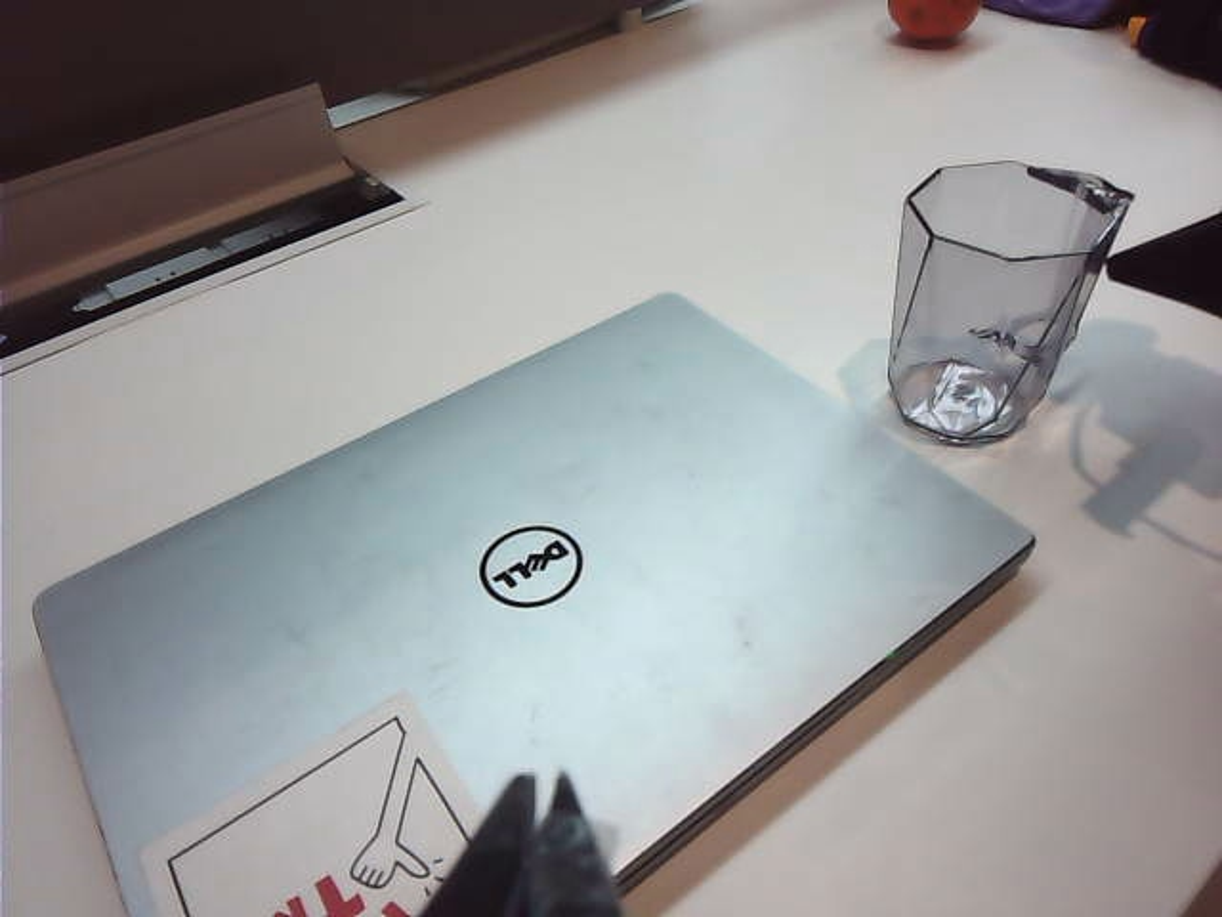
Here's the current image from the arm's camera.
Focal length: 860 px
Prompt: Exchanging the cup with the laptop, does the cup travel toward the image's right or left side?
A: right
B: left
Response: B: left

Prompt: Slicing the image top to bottom at a point between the laptop and the cup, would the laptop be in the left or right half?
A: left
B: right
Response: A: left

Prompt: At the same range, which of the round Dell logo or the cup would return more points to a depth camera?
A: the cup
B: the round Dell logo
Response: A: the cup

Prompt: Suppose the round Dell logo and the cup traded containers that were each made to measure. Which would end up with spare room, the round Dell logo or the cup?
A: the round Dell logo
B: the cup
Response: A: the round Dell logo

